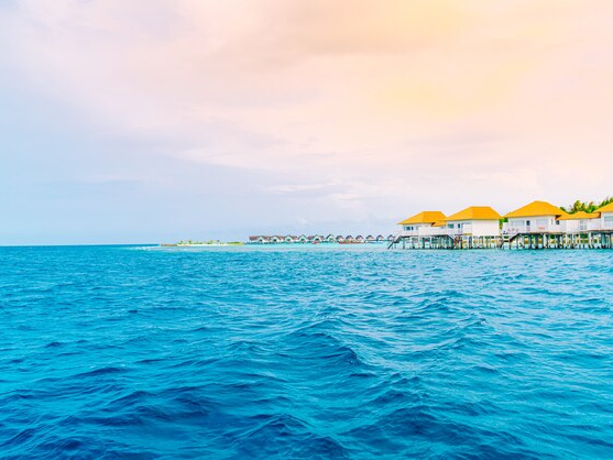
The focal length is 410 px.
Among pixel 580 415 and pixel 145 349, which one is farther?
pixel 145 349

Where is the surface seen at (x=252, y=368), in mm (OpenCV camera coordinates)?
(-1243, 3191, 9452)

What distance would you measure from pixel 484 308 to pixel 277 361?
9708 millimetres

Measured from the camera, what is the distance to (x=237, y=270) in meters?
43.7

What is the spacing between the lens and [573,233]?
61.2 m

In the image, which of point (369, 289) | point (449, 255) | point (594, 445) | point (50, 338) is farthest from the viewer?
point (449, 255)

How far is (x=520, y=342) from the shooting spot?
10.7 m

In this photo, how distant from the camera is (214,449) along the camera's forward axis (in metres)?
5.82

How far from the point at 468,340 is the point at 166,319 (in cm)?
1128

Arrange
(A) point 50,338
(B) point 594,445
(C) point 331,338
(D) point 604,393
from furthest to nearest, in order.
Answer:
1. (A) point 50,338
2. (C) point 331,338
3. (D) point 604,393
4. (B) point 594,445

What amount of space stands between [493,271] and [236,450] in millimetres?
30456

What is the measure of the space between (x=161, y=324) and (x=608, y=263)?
3609cm

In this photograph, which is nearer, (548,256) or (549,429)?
(549,429)

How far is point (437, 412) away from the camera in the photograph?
665 cm

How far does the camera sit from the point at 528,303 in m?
16.9

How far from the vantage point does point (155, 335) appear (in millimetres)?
13590

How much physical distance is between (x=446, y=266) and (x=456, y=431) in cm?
3440

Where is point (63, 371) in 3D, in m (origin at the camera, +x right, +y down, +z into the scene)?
(-5.91, 3.44, 9.97)

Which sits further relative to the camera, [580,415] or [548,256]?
[548,256]

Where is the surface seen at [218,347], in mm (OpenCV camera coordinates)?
(-2477, 3307, 11540)

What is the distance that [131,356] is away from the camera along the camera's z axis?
11.1m

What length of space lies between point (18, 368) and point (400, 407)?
9642mm

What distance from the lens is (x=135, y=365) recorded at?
10.1 m
